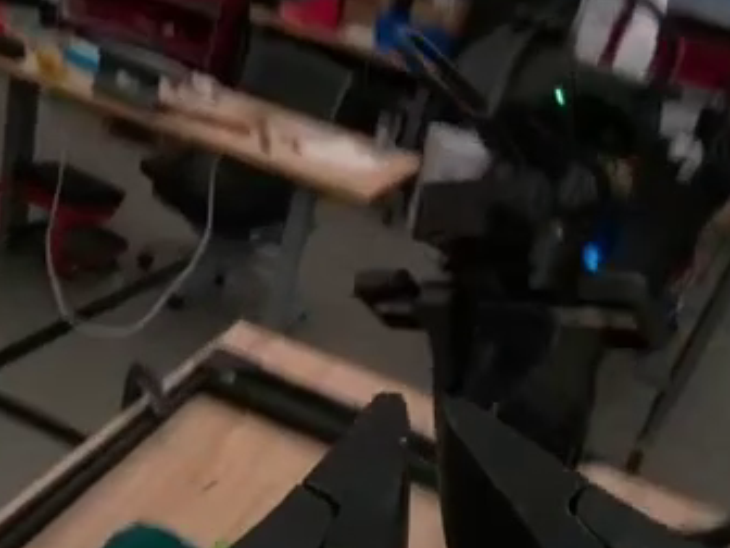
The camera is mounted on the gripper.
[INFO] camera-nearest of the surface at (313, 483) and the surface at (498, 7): The surface at (313, 483)
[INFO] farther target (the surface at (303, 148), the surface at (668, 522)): The surface at (303, 148)
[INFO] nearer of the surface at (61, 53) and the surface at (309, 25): The surface at (61, 53)
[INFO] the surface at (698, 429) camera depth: 3.04 metres
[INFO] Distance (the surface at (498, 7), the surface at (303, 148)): 2.68 metres
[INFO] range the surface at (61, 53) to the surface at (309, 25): 2.36 metres
